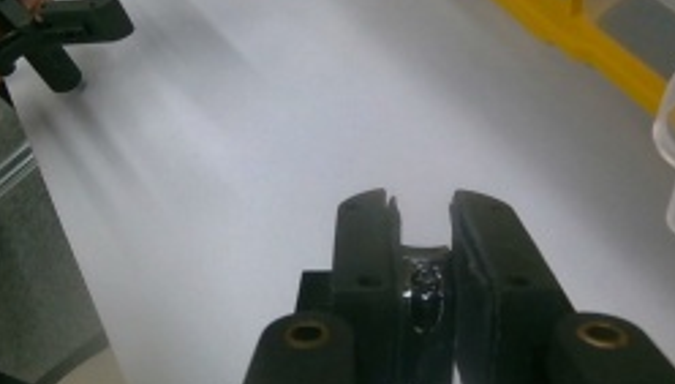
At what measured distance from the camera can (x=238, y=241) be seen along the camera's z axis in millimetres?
342

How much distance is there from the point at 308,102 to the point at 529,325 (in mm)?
301

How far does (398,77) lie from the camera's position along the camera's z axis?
1.142 feet

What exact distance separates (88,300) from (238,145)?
104.1 centimetres

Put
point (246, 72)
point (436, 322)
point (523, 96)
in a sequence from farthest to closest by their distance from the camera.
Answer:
point (246, 72) > point (523, 96) > point (436, 322)

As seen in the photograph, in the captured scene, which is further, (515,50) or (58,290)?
(58,290)

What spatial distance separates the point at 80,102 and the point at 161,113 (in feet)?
0.243

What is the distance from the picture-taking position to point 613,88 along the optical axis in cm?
30.0

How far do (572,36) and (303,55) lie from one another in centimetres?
16.4

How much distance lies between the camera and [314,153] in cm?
34.7

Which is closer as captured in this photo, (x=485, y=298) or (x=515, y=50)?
(x=485, y=298)

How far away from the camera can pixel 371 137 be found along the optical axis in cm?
33.9

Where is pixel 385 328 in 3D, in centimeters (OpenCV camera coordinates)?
(0.6, 1.8, 7.8)

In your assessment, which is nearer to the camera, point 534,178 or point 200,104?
point 534,178

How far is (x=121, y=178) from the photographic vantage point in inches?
15.43

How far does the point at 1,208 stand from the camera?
146.2 cm

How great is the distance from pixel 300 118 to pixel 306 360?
0.302 m

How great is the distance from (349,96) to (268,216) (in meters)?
0.086

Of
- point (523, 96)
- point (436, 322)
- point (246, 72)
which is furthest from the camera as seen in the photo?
point (246, 72)

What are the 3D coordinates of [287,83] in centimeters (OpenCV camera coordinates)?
(-3.1, -6.8, 37.5)

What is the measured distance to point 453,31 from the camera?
34.8 centimetres

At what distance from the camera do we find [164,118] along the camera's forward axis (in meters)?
0.399

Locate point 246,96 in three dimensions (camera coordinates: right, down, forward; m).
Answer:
(-0.057, -0.060, 0.382)
